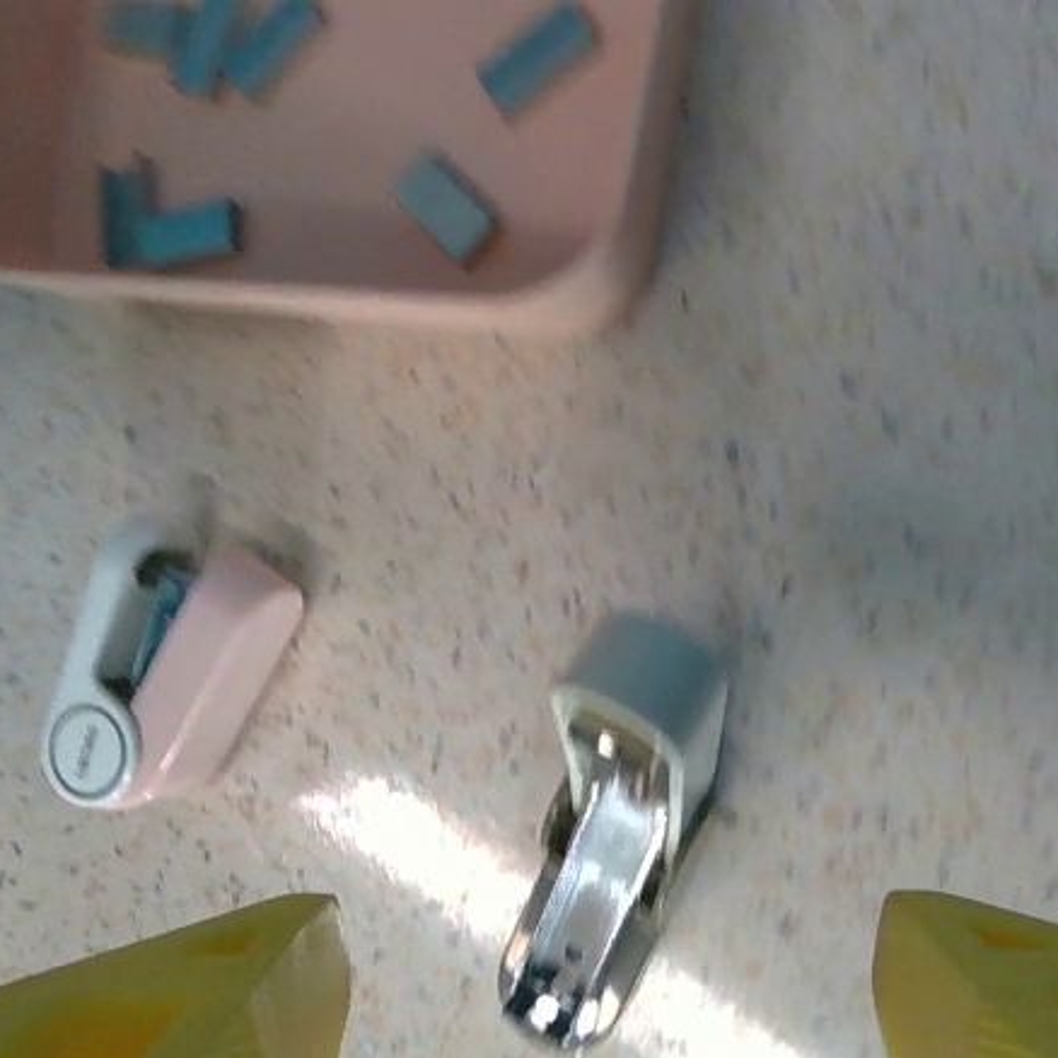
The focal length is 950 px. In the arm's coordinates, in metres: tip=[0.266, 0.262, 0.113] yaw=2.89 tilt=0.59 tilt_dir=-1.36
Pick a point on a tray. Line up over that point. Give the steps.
Tray: pixel (634, 233)
Going straight down, the gripper lands at: (754, 791)
Offset right in the picture ≈ -0.015 m
Offset up in the picture ≈ 0.104 m
Picture right, in the arm's axes = (cos(yaw), sin(yaw)) = (cos(2.89), sin(2.89)) = (-0.969, 0.249)
Picture up, in the arm's axes = (-sin(yaw), cos(yaw)) = (-0.249, -0.969)
Move = offset right · picture right + offset up · picture up = -0.015 · (-0.969, 0.249) + 0.104 · (-0.249, -0.969) = (-0.011, -0.105) m
Goal = tip + move = (0.266, 0.262) + (-0.011, -0.105) = (0.255, 0.157) m
Length of the move = √((-0.011)² + (-0.105)²) = 0.106 m
Lined up before moving (within 0.02 m)? 0.106 ≥ 0.02, so no
